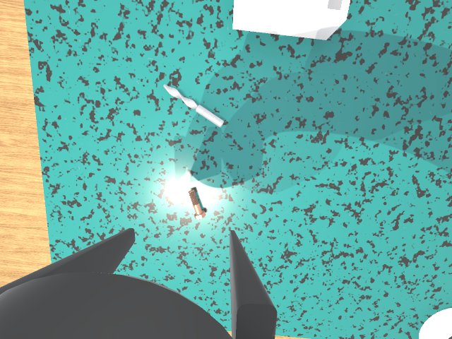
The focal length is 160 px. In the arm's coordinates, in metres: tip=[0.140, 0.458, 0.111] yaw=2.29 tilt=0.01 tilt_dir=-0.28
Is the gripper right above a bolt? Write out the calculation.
Bolt: pixel (196, 205)
Going straight down, the gripper lands at: (199, 198)
Gap right in the picture ≈ -0.002 m
Gap up in the picture ≈ -0.006 m
Picture right, in the arm's axes = (cos(yaw), sin(yaw)) = (cos(2.29), sin(2.29)) = (-0.659, 0.752)
Picture up, in the arm's axes = (-sin(yaw), cos(yaw)) = (-0.752, -0.659)
Move = gap right × picture right + gap up × picture up = -0.002 × (-0.659, 0.752) + (-0.006) × (-0.752, -0.659) = (0.006, 0.002) m
Target = tip + move = (0.140, 0.458) + (0.006, 0.002) = (0.146, 0.460) m
Length of the move = √(0.006² + 0.002²) = 0.006 m
Lined up (within 0.02 m)? 0.006 < 0.02, so yes
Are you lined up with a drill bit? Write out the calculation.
Drill bit: pixel (195, 106)
Going straight down, the gripper lands at: (199, 198)
Gap right in the picture ≈ -0.004 m
Gap up in the picture ≈ 0.107 m
Picture right, in the arm's axes = (cos(yaw), sin(yaw)) = (cos(2.29), sin(2.29)) = (-0.659, 0.752)
Picture up, in the arm's axes = (-sin(yaw), cos(yaw)) = (-0.752, -0.659)
Move = gap right × picture right + gap up × picture up = -0.004 × (-0.659, 0.752) + 0.107 × (-0.752, -0.659) = (-0.078, -0.074) m
Target = tip + move = (0.140, 0.458) + (-0.078, -0.074) = (0.062, 0.384) m
Length of the move = √((-0.078)² + (-0.074)²) = 0.108 m
Lined up (within 0.02 m)? 0.108 ≥ 0.02, so no
